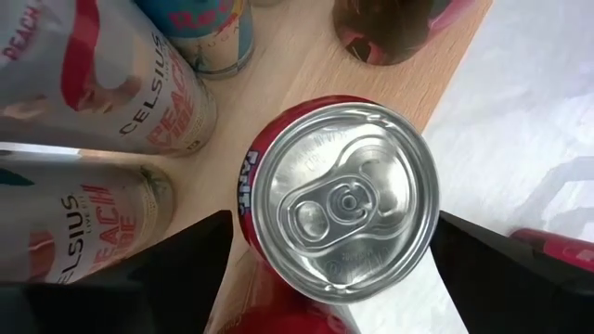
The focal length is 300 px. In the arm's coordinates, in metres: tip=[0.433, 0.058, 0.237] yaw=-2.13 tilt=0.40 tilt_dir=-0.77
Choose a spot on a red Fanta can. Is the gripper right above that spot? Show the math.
Red Fanta can: at (343, 199)
Spot straight below the gripper: (327, 222)
Offset right in the picture ≈ 0.000 m
Offset up in the picture ≈ 0.009 m
Picture right, in the arm's axes = (cos(yaw), sin(yaw)) = (cos(-2.13), sin(-2.13)) = (-0.531, -0.848)
Picture up, in the arm's axes = (-sin(yaw), cos(yaw)) = (0.848, -0.531)
Move = offset right × picture right + offset up × picture up = 0.000 × (-0.531, -0.848) + 0.009 × (0.848, -0.531) = (0.008, -0.005) m
Goal = tip + move = (0.433, 0.058) + (0.008, -0.005) = (0.441, 0.053) m
Distance to move = √(0.008² + (-0.005)²) = 0.009 m
Lined up (within 0.02 m)? 0.009 < 0.02, so yes
